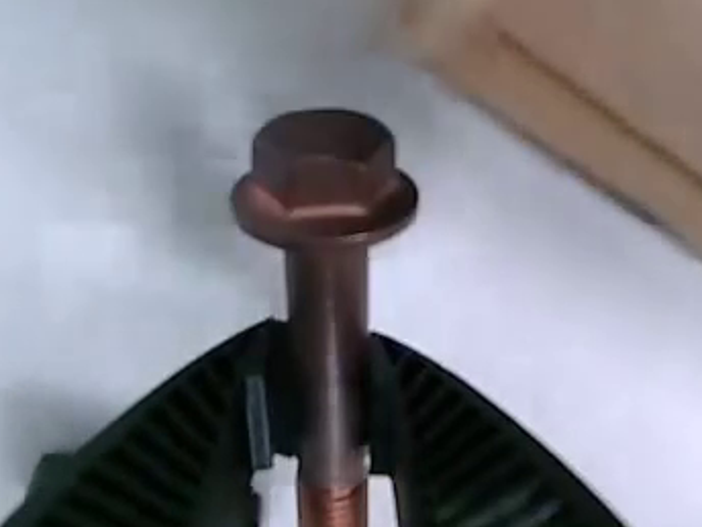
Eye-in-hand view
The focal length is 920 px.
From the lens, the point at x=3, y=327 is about 0.14 meters away.
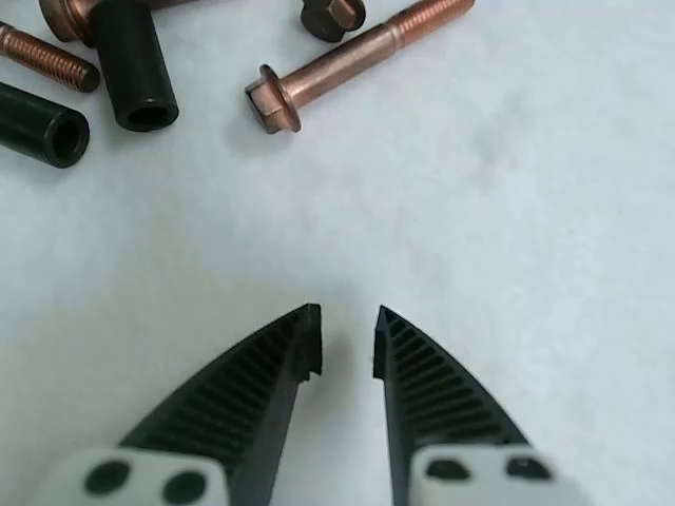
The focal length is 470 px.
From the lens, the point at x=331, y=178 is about 0.14 meters away.
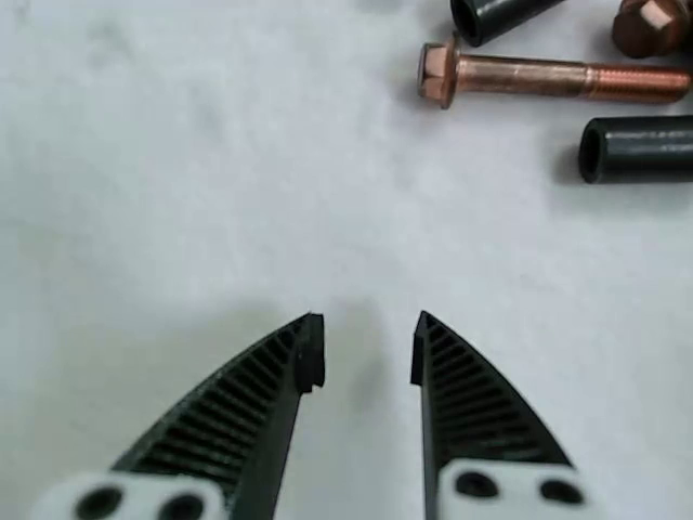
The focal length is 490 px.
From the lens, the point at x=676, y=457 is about 0.13 meters away.
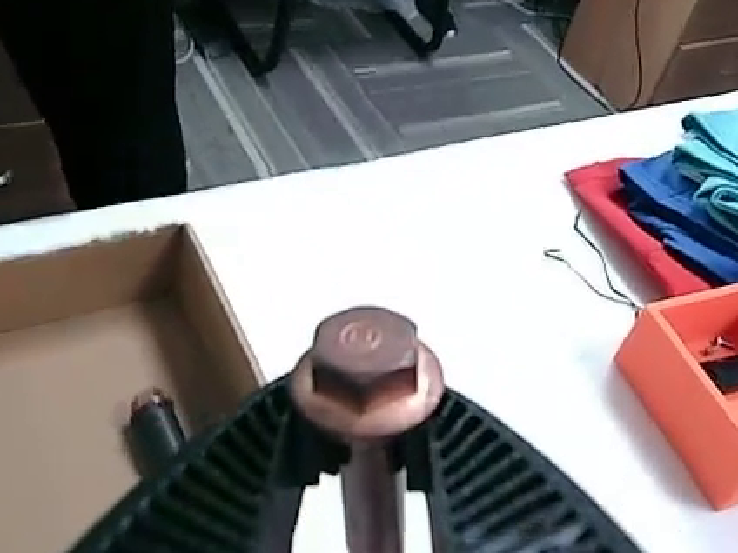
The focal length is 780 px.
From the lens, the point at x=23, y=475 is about 0.36 meters away.
